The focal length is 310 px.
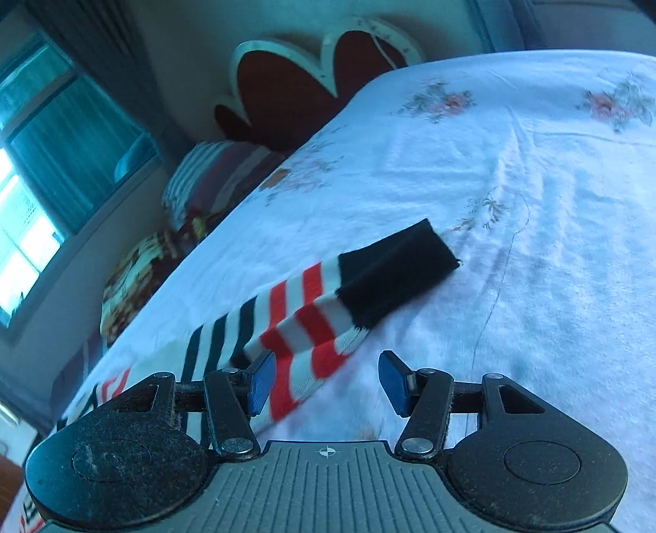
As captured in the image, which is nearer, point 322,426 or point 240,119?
point 322,426

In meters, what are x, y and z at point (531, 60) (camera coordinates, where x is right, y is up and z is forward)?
(0.307, 0.340, 0.291)

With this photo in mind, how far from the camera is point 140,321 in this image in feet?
1.273

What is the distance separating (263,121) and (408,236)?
1452mm

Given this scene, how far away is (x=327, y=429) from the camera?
0.528ft

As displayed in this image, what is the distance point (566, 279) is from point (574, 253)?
0.022m

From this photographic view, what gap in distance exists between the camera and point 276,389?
18.9cm

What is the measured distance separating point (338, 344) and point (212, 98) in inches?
72.41

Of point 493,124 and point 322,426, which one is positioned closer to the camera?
point 322,426

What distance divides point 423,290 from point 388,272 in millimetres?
26

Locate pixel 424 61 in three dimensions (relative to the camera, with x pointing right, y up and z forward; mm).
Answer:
(261, 619, 655)

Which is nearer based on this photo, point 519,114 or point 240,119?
point 519,114

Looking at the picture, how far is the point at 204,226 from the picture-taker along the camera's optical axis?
44.32 inches

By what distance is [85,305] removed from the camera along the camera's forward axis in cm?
133.3

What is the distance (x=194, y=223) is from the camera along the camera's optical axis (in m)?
1.144

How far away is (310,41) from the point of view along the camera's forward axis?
861 mm

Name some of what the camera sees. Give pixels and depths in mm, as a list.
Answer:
- sheet (512,204): 194 mm
- black cuff (397,274): 189 mm

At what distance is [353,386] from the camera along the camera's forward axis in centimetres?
17.2
